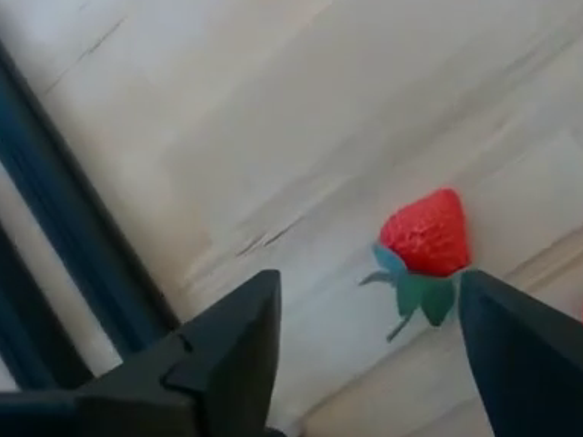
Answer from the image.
(1) Is the spot at 162,385 or the black frame rail near 26,192 the nearer one?
Solution: spot at 162,385
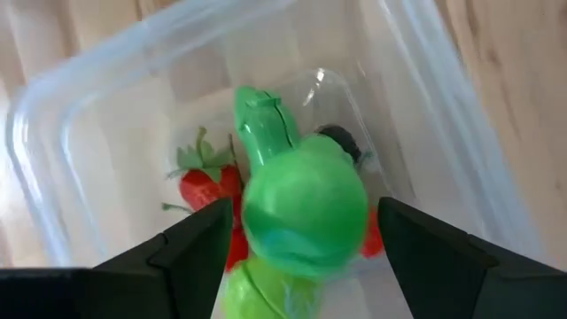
(2) Is the spot at 521,285 or the spot at 292,221 the nearer one?
Solution: spot at 521,285
